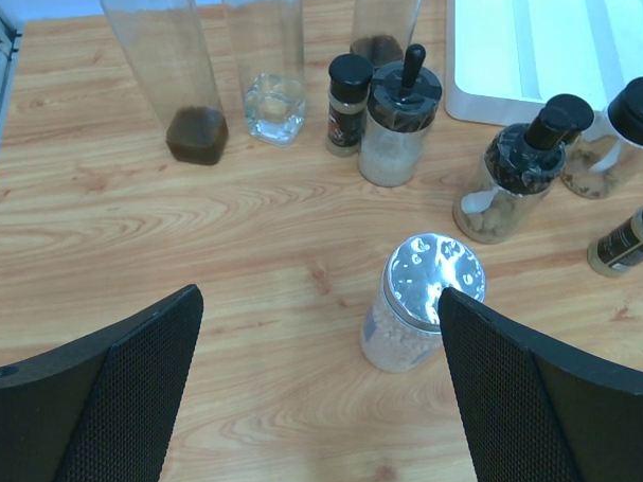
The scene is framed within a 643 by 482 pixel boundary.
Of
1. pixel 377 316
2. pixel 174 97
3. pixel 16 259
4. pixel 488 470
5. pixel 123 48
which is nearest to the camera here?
pixel 488 470

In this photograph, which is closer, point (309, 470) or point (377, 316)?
point (377, 316)

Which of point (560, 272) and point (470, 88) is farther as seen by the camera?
point (470, 88)

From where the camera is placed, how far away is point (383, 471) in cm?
32.0

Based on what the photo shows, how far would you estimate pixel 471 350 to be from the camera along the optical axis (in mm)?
116

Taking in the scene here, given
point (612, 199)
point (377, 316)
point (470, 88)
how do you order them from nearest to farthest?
1. point (377, 316)
2. point (612, 199)
3. point (470, 88)

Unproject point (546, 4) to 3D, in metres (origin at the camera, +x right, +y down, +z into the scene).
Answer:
(0.313, -0.329, 0.568)

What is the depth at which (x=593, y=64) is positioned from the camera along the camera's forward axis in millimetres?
518

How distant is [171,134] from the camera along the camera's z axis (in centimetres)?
40.5

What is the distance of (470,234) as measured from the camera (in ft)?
1.334

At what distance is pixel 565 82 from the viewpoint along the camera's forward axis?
0.505 metres

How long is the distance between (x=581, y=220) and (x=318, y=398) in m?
0.322

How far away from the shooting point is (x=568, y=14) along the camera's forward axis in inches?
22.08

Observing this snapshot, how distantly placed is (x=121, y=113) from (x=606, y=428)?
525mm

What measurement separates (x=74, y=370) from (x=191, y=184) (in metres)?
0.379

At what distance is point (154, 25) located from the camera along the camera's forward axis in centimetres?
29.8

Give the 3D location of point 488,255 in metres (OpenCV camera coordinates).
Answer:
(0.164, 0.015, 0.404)

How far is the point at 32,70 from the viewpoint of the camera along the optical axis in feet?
1.643

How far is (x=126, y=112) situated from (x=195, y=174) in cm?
12.4

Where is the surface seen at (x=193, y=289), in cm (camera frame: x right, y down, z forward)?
(-4.4, 1.7, 14.1)

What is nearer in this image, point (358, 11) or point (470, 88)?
point (358, 11)

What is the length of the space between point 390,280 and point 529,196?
0.576 feet

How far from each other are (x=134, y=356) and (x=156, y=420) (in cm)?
2.4
